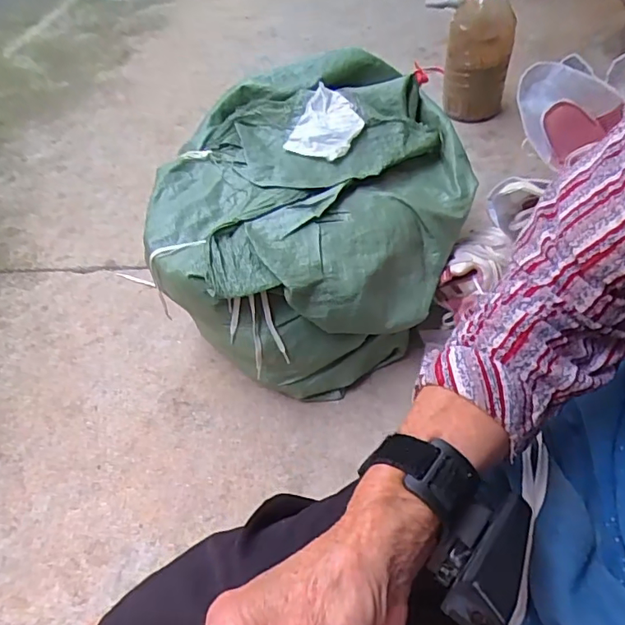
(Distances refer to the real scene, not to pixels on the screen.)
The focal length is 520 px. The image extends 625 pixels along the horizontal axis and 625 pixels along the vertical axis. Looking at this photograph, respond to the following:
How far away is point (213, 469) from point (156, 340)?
1.004ft

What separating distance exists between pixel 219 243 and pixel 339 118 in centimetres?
36.3

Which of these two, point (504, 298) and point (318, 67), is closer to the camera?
point (504, 298)

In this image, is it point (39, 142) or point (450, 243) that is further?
point (39, 142)

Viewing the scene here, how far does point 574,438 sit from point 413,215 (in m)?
0.508

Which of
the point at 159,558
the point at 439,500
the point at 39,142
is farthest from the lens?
the point at 39,142

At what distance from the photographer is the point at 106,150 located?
1493mm

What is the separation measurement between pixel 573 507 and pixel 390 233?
1.688 ft

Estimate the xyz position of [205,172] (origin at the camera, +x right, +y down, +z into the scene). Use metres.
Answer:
(-0.190, -0.248, 0.928)

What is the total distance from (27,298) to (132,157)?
513 mm

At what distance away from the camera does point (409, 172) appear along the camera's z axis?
915mm

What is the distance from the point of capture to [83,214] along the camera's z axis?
133.0cm

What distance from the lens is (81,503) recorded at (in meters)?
0.805

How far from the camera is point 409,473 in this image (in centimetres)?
26.0

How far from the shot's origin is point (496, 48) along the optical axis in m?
1.375

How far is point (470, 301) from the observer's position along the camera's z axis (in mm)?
866

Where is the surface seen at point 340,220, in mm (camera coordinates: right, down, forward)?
(43, -142, 809)

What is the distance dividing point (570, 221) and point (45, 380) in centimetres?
94.8

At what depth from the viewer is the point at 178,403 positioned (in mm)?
917

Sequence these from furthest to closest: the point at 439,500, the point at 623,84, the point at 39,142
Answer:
the point at 39,142 > the point at 623,84 > the point at 439,500

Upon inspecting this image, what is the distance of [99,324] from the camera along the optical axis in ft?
3.485

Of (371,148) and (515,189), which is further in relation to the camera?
(371,148)

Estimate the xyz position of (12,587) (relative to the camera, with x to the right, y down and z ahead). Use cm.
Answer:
(-42.0, 38.5, 73.3)
